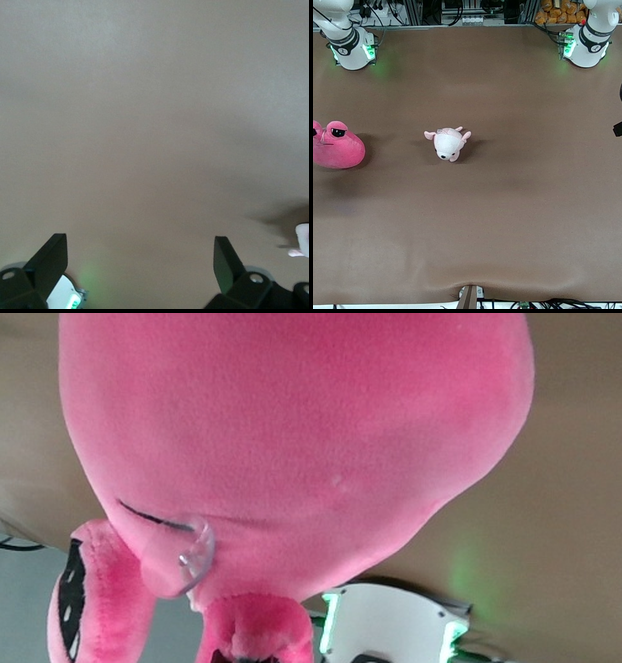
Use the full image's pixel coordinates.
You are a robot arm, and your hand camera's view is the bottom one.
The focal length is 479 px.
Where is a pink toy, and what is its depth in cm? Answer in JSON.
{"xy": [296, 413], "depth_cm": 13.9}
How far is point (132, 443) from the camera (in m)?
0.146
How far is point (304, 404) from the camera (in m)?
0.138
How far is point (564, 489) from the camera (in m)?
0.330
